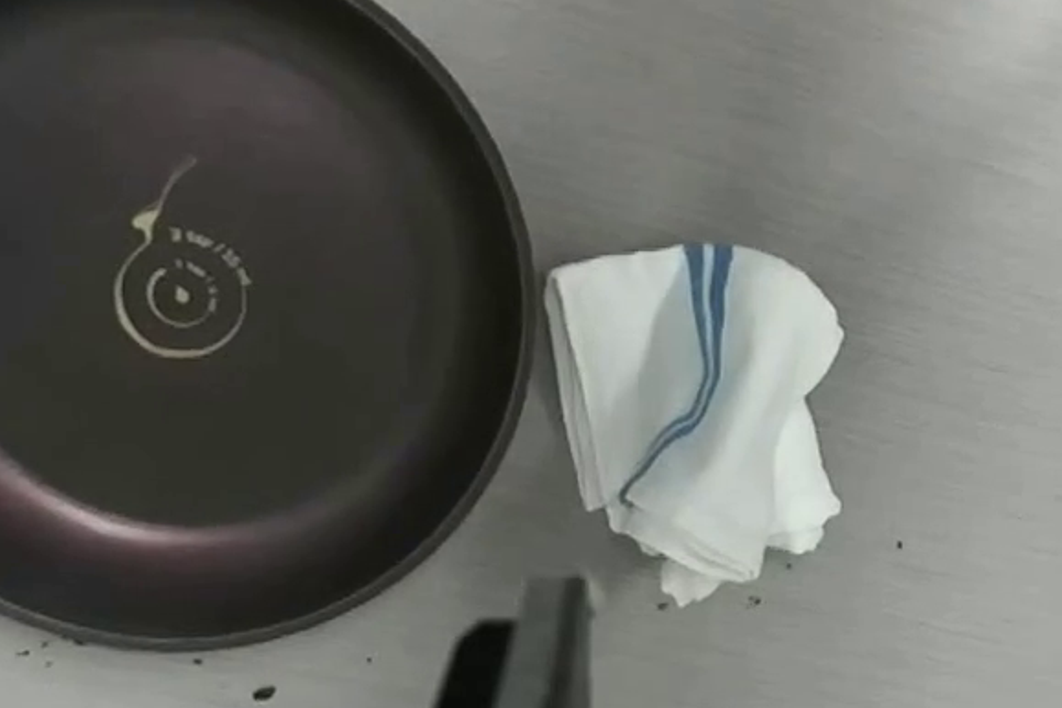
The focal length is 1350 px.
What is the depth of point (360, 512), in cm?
65.4
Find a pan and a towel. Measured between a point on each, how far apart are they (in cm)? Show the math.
Pan: pixel (147, 266), depth ≈ 61.0 cm
Towel: pixel (692, 325), depth ≈ 63.7 cm
Gap across the image ≈ 24.8 cm
Depth gap = 63.7 − 61.0 = 2.7 cm
Total distance = √(gap across the image² + depth gap²) = √(24.8² + 2.7²) = 24.9 cm
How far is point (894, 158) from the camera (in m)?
0.656
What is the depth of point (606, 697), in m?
0.711
